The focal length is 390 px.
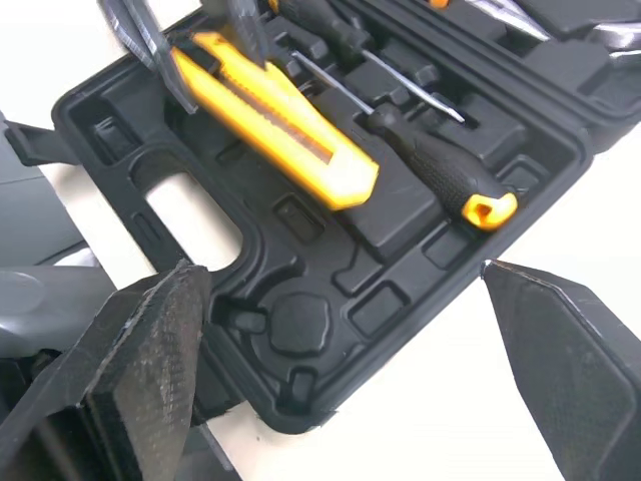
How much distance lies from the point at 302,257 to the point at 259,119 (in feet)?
0.21

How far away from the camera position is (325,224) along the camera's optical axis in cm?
19.2

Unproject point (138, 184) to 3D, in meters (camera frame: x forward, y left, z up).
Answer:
(0.208, 0.095, 0.028)

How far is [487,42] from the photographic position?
20.3cm

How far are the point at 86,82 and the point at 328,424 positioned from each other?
22.8cm

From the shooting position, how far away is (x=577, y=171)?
0.17 metres

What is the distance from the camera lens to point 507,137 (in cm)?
18.8

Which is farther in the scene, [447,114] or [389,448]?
[447,114]

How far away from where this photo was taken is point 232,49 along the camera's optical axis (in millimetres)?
189

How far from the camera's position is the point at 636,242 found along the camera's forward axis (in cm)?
17.5

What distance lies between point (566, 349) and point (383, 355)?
84 millimetres

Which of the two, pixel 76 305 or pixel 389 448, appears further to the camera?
pixel 76 305

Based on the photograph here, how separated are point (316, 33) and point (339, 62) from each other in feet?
0.07

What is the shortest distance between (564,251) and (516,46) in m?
0.12

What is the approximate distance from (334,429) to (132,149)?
0.612 ft

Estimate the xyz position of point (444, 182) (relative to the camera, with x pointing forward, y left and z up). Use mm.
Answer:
(179, -58, 26)

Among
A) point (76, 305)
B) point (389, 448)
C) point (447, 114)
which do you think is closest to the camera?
point (389, 448)

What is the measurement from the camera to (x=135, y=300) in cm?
7.0

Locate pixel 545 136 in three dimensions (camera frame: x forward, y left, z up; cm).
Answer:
(18.2, -10.6, 4.8)

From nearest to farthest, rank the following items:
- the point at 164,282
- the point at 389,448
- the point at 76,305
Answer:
1. the point at 164,282
2. the point at 389,448
3. the point at 76,305

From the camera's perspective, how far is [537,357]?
2.99 inches

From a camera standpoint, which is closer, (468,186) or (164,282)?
(164,282)

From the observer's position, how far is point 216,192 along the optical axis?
0.634 ft
